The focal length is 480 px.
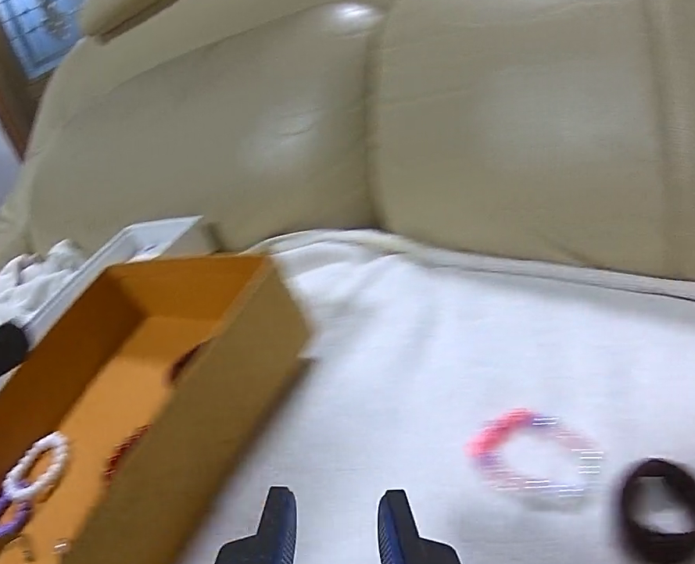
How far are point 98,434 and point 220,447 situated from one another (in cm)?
13.2

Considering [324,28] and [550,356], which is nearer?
[550,356]

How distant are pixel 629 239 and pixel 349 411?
20.5cm

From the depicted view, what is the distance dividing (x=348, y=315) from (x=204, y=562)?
7.33 inches

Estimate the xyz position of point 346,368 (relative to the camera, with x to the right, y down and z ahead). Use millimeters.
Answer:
(0, 51, 281)

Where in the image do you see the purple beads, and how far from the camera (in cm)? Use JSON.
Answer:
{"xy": [7, 518], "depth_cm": 26.1}

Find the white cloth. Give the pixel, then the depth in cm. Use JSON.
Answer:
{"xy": [531, 559], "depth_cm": 15.2}

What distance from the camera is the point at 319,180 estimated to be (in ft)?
1.436

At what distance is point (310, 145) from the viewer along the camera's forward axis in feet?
1.432

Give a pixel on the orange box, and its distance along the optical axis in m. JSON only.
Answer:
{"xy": [198, 405], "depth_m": 0.217}

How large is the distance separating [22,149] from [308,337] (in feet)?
9.581

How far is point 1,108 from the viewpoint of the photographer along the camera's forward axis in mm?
2169

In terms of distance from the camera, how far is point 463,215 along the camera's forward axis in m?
0.346

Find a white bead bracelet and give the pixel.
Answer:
[40, 467]

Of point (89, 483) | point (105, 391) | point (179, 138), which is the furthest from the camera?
point (179, 138)

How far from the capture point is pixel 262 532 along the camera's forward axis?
9.3 centimetres

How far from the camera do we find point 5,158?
7.388ft

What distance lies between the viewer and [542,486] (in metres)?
0.178

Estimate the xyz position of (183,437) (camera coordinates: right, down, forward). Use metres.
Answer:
(-0.077, 0.071, 0.208)

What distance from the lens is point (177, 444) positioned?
205 millimetres

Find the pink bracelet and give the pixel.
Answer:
[539, 463]

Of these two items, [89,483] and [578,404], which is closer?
[578,404]
